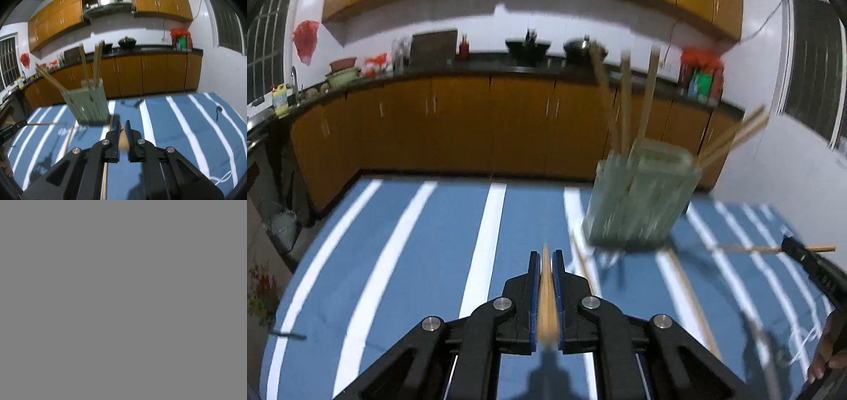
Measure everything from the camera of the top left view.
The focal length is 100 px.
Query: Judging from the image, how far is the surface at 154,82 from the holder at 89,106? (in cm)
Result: About 136.4 centimetres, straight-line.
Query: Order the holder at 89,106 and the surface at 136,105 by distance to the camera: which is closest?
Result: The holder at 89,106, it seems.
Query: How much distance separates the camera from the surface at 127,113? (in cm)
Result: That's 35.4 centimetres.
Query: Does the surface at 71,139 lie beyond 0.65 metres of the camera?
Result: No.
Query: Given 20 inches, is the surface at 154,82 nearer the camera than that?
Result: No.
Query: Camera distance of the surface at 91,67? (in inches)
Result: It's about 52.5 inches away.
